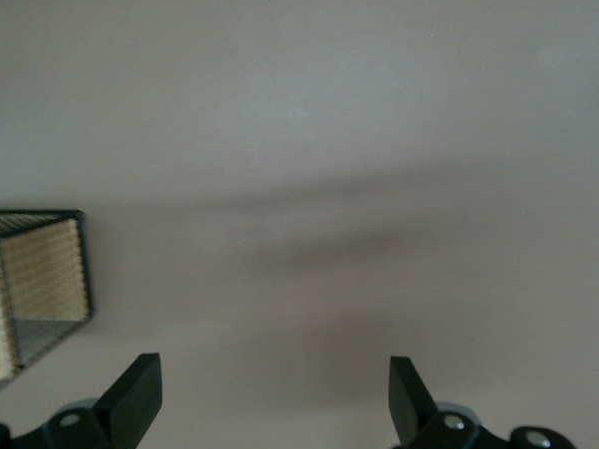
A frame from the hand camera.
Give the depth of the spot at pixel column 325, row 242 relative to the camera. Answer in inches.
Close to 21.0 inches.

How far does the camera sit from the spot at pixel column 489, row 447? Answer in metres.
Estimated at 0.100 metres.

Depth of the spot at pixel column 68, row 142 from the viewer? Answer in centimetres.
Roughly 52.2 centimetres from the viewpoint.

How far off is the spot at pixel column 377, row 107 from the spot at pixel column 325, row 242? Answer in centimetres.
They're about 18.9 centimetres apart.

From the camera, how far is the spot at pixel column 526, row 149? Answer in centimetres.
Somewhere near 49.6 centimetres.

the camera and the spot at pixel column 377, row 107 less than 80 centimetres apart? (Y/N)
Y

